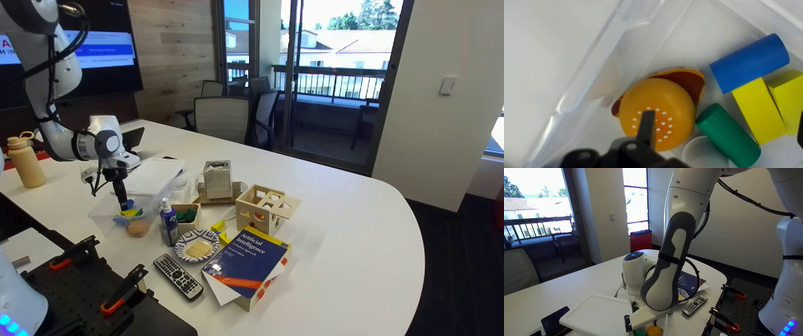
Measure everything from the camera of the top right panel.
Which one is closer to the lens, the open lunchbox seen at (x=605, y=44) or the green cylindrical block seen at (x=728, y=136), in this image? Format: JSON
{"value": "open lunchbox"}
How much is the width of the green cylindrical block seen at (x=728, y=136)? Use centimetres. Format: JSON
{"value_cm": 3}
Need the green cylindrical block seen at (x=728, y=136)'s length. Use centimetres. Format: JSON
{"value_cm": 7}
